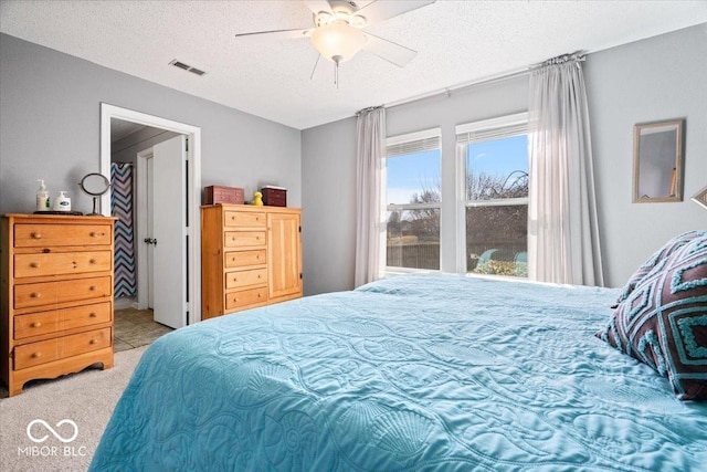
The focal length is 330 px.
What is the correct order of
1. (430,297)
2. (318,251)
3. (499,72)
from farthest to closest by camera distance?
(318,251), (499,72), (430,297)

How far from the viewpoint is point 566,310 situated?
1.35 meters

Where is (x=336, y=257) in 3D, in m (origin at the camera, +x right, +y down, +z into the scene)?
(-0.23, 0.28, 4.46)

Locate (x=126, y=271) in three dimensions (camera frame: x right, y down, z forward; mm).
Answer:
(-3291, 512, 4777)

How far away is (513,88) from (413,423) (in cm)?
337

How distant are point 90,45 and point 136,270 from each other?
10.4ft

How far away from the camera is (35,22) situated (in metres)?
2.31

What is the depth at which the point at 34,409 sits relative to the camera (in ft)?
6.55

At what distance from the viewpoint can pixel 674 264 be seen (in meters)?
0.86

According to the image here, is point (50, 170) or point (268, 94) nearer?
point (50, 170)

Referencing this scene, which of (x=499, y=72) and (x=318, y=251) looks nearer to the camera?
(x=499, y=72)

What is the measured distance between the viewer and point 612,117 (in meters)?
2.64

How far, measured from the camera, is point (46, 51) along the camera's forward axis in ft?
8.63

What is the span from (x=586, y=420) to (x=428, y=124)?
348cm

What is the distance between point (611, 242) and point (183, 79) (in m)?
4.07

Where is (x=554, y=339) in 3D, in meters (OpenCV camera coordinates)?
(0.61, 0.32, 1.00)

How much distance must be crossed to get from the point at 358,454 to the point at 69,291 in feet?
9.14

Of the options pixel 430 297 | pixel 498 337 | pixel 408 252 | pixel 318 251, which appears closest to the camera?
pixel 498 337

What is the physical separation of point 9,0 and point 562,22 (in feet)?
12.0

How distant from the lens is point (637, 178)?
2.54m

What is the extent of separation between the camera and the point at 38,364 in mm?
2273

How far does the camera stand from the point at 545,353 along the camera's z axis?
899 mm

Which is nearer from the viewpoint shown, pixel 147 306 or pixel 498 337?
pixel 498 337
